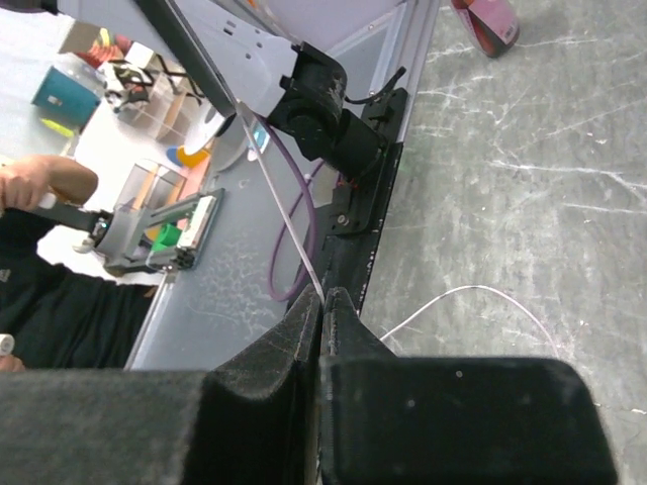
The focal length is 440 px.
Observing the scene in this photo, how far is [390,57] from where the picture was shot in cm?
60.6

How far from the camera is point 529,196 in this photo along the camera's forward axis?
0.348 meters

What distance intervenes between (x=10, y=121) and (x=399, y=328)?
2.831 m

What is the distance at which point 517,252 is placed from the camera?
0.335 m

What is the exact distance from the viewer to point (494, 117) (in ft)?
1.359

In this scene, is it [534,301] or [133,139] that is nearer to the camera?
[534,301]

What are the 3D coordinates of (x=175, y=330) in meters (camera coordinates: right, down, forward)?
(-0.244, 0.146, 0.737)

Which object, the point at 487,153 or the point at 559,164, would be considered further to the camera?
the point at 487,153

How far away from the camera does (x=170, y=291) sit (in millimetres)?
831

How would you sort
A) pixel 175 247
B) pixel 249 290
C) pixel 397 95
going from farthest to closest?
pixel 175 247 > pixel 249 290 > pixel 397 95

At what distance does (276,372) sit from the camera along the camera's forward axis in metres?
0.076

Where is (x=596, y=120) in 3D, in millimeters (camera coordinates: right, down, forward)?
(216, -96, 332)

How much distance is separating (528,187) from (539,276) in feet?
0.266

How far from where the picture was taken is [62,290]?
1126 millimetres

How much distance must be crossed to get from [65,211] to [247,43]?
2.709ft

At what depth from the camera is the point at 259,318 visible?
0.560 meters

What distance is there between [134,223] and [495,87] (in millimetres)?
895

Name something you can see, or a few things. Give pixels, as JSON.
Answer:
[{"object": "cable", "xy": [285, 214]}]
